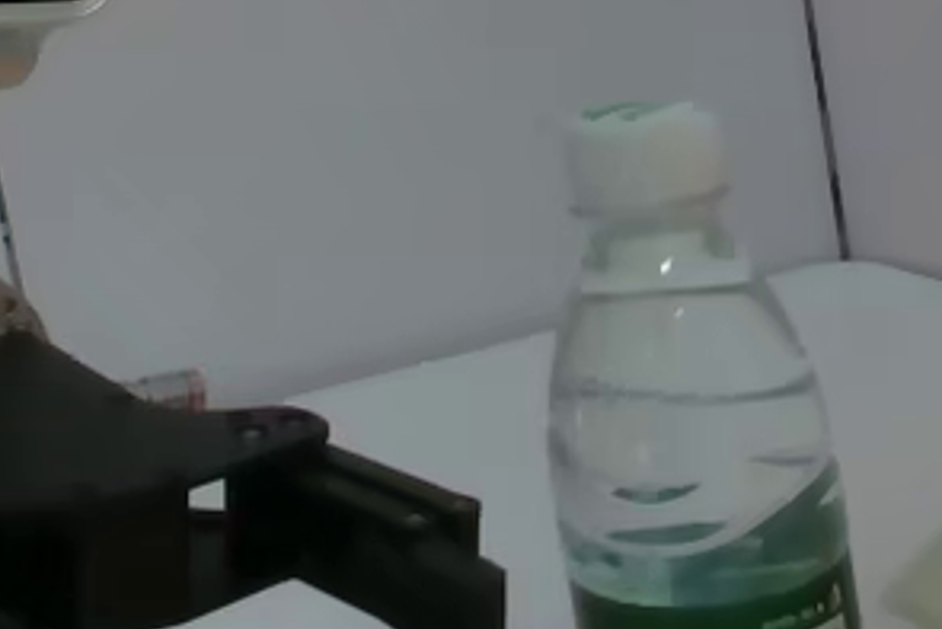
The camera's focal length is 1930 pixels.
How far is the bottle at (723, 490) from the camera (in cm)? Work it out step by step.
Real size ≈ 5.9 cm
Edges: (561, 513), (839, 474)
Apparent size = √((839 - 561)² + (513 - 474)²) = 281 px
Depth = focal length · real size / apparent size = 1930 · 5.9 / 281 = 40.5 cm
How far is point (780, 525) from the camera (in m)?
0.40
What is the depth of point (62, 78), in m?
0.86
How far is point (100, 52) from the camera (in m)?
0.87
